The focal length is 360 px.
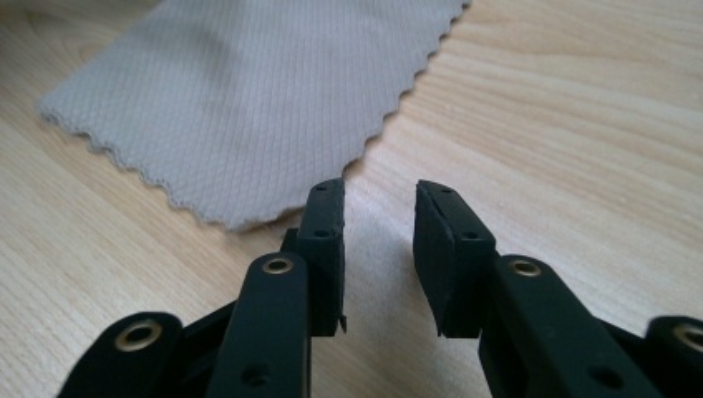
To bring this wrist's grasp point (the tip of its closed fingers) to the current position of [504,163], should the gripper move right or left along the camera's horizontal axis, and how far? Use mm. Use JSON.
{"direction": "right", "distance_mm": 47}

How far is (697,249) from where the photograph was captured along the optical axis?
0.113 m

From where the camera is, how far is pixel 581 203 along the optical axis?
12.2 centimetres

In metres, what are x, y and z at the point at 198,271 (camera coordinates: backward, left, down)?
(-0.112, 0.048, 0.023)

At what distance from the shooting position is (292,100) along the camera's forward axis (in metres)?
0.147

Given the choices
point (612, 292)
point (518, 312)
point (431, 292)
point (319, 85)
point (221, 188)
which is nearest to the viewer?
point (518, 312)

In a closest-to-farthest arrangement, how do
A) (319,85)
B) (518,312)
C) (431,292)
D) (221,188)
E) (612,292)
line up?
(518,312), (431,292), (612,292), (221,188), (319,85)

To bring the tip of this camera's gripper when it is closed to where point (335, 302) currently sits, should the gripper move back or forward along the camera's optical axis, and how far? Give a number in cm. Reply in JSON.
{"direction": "back", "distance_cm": 3.8}

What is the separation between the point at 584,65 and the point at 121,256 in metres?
0.196

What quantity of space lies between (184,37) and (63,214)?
96 millimetres

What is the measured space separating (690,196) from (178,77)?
7.92 inches

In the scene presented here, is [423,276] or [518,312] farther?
[423,276]

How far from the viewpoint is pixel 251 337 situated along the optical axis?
5.2cm

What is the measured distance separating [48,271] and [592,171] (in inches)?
7.32

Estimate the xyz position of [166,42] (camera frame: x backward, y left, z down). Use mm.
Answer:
(-168, 86, -73)

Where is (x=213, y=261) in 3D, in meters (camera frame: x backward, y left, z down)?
(-0.114, 0.044, 0.020)

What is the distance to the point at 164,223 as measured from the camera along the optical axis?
0.121m

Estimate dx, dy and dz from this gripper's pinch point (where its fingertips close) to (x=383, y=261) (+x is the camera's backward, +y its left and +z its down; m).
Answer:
(0.000, -0.001, 0.013)

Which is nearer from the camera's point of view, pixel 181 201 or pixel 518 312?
pixel 518 312

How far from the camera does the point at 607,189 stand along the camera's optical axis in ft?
0.409

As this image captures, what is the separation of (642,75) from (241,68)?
0.173 meters

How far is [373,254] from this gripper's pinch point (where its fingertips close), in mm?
11

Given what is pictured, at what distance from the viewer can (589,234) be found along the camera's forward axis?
11.6 centimetres

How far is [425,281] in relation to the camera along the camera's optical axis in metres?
0.087

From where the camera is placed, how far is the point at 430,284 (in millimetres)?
83

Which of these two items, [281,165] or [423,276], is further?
[281,165]

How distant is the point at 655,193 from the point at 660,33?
0.094 metres
